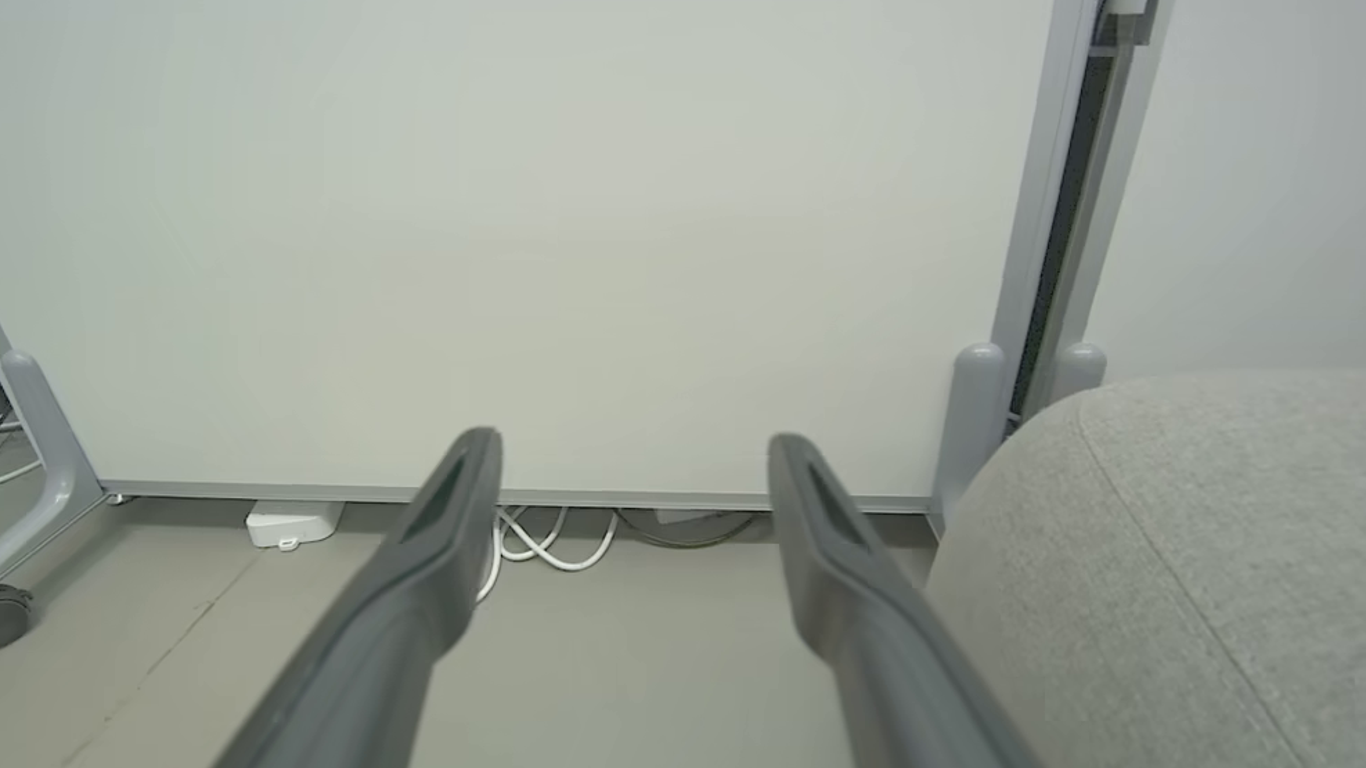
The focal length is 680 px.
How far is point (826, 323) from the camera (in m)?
0.575
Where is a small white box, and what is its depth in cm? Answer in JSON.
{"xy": [287, 523], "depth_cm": 76.5}
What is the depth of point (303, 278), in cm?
61.0
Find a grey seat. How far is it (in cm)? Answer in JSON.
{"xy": [1233, 576], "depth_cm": 19.9}
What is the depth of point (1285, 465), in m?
0.226
